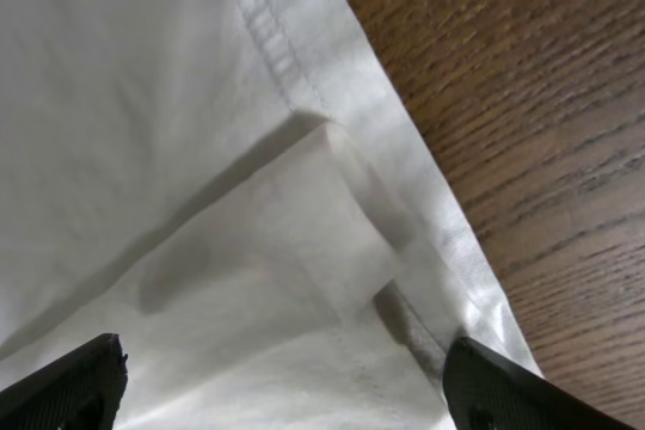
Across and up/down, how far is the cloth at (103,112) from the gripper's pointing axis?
left 5.1cm, up 5.2cm
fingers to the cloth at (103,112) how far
8.2cm
